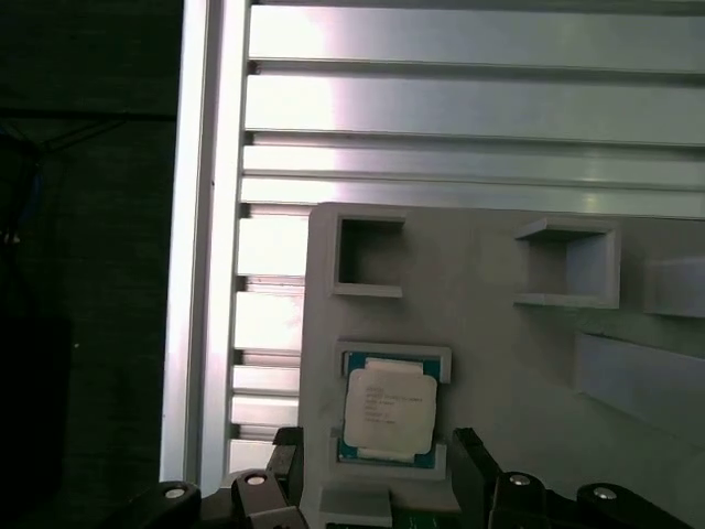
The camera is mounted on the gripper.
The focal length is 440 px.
**Question:** What depth would a depth sensor at the camera report for the point at (271, 237) in cm? A rough figure will do. Leave out the unit.
**Answer:** 24

**Question:** The point at (209, 171) to the cpu located at (388, 411), how far in cm? A rough figure will do. Leave out the unit.
**Answer:** 16

**Question:** From where this photo was taken, how far away is the point at (209, 171) in cm? A rough figure will do. Leave out the unit.
**Answer:** 24

**Question:** How much distance separates the camera from the cpu located at (388, 411) in cm? A rough figure will do. Leave out the unit.
**Answer:** 21

**Question:** From this vantage point, how far off is the point at (486, 434) in cm? A rough figure will do. Leave out the unit.
**Answer:** 23

